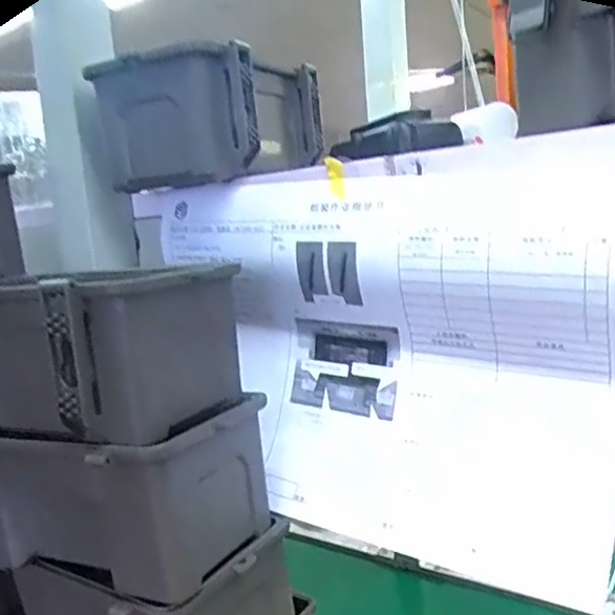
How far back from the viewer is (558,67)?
321 mm

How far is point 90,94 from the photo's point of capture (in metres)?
0.434

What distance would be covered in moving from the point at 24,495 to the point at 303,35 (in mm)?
1181

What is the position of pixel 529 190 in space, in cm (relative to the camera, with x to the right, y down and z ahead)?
(10.7, -5.6, 30.5)

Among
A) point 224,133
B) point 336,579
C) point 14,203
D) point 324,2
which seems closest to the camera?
point 224,133

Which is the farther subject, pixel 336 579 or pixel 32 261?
pixel 336 579

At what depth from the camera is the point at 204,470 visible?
0.314 m

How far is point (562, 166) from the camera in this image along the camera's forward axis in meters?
0.298

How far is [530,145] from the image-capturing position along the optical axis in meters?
0.309

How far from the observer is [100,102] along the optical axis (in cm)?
42.7

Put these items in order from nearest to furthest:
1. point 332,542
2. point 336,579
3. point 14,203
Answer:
point 14,203
point 336,579
point 332,542

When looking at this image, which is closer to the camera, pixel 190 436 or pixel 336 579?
pixel 190 436

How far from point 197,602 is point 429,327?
0.183 m

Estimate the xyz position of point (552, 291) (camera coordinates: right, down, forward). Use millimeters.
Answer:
(114, -8, 295)

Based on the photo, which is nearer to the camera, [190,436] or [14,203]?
[190,436]

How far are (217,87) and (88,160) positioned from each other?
0.125 m

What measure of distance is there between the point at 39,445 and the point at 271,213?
0.184 m

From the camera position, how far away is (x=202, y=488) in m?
0.313

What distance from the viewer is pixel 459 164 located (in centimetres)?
33.0

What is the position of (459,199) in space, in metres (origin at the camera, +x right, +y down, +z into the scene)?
(0.078, -0.055, 0.324)

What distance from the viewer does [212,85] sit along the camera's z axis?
0.395m

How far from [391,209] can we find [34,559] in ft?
0.899

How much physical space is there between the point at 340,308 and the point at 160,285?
0.127 meters
